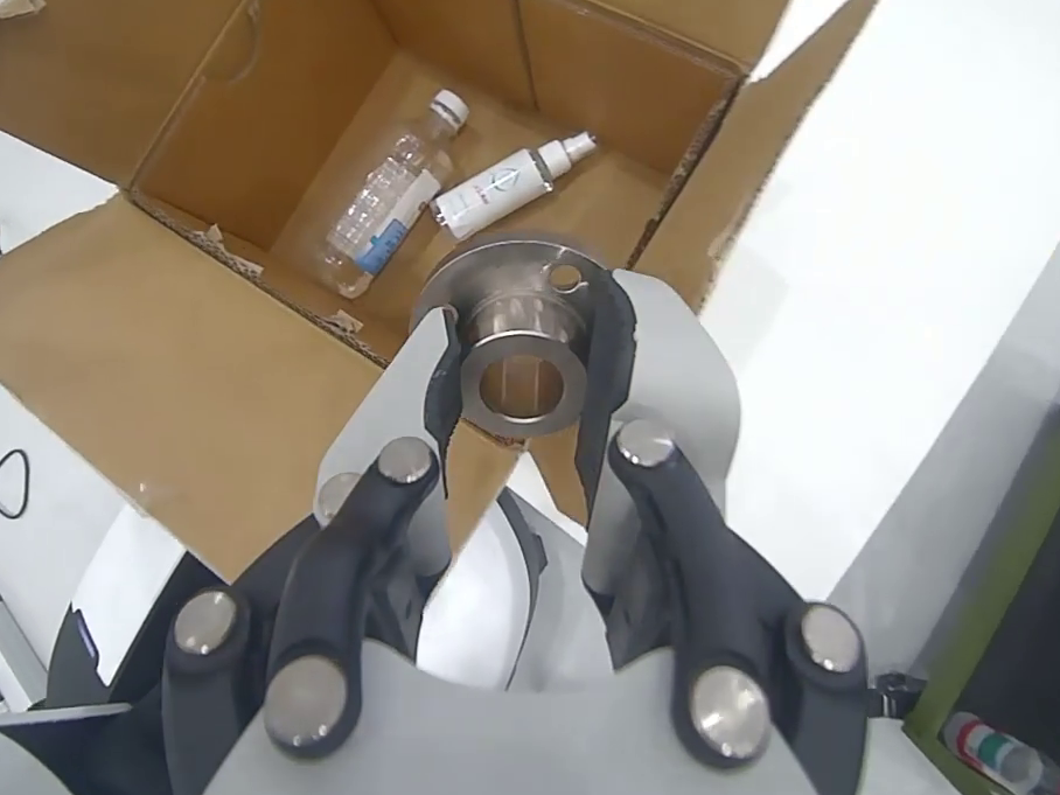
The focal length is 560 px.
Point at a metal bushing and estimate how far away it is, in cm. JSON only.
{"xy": [517, 293], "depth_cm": 13.1}
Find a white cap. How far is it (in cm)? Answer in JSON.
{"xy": [444, 100], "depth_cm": 44.1}
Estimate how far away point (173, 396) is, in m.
0.272
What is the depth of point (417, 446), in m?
0.090
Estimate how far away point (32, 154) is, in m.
1.300
